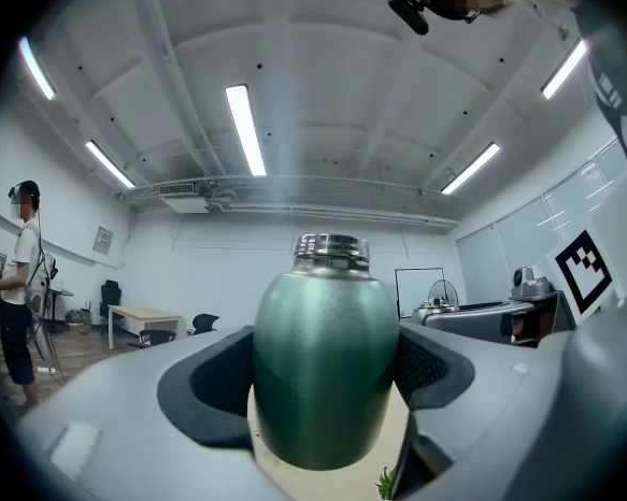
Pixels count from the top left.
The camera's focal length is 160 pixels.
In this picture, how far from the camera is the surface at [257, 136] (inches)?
59 in

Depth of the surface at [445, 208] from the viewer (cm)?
339 cm

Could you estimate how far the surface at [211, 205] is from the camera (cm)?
291 cm

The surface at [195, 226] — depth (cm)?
303 cm

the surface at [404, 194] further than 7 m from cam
no

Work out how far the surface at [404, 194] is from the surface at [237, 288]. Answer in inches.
157 in

